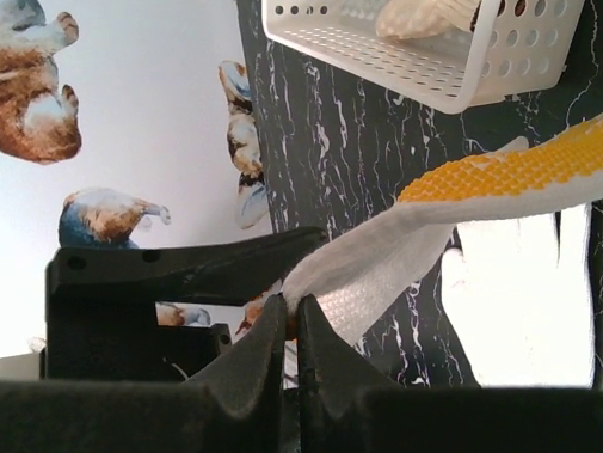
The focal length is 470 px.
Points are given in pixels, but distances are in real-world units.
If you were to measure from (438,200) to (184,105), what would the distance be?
28.84 inches

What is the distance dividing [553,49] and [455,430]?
28.8cm

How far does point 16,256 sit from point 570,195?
0.766 m

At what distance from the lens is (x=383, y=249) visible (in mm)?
146

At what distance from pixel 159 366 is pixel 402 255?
130mm

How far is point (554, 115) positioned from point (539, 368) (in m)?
0.170

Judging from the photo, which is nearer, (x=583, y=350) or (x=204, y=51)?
(x=583, y=350)

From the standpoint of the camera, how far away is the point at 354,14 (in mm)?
453

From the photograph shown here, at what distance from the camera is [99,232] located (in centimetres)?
75.1

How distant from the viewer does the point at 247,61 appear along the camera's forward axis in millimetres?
769

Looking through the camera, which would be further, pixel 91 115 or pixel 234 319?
pixel 234 319

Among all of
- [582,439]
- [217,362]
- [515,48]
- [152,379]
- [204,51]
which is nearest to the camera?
[582,439]

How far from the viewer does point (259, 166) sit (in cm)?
86.0

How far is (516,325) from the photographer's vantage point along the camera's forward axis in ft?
1.089

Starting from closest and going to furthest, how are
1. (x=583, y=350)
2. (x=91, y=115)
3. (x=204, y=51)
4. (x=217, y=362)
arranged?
(x=217, y=362)
(x=583, y=350)
(x=91, y=115)
(x=204, y=51)

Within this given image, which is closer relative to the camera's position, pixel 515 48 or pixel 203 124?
pixel 515 48

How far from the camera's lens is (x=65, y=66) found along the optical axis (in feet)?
2.380

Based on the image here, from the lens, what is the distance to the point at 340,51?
14.30 inches

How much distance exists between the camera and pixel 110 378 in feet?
0.653

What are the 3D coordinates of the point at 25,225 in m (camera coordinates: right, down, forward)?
(-0.419, -0.002, 0.707)

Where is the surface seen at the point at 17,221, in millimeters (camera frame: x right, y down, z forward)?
(-429, -7, 703)

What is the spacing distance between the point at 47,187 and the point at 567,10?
2.332ft

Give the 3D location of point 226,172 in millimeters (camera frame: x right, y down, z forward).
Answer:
(-133, -95, 835)
